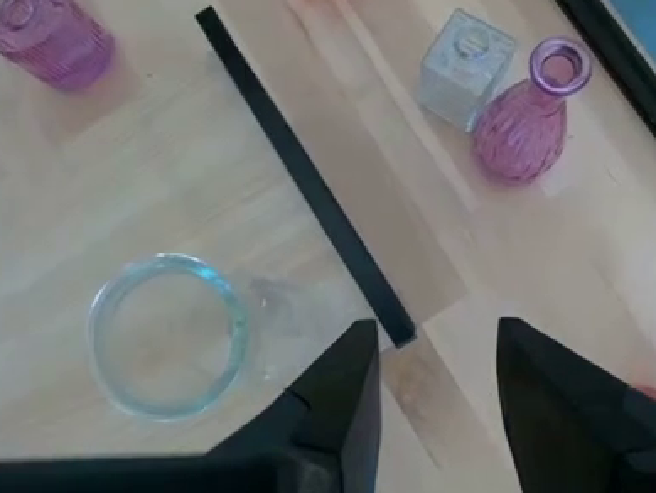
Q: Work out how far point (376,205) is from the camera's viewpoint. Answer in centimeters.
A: About 45.1 cm from the camera.
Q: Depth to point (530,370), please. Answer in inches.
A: About 3.1 in from the camera.
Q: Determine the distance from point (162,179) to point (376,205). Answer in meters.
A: The distance is about 0.185 m.
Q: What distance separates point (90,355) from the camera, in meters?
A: I'd say 0.314 m.
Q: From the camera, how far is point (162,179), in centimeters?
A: 32.2 cm or so.
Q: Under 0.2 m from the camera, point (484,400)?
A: no
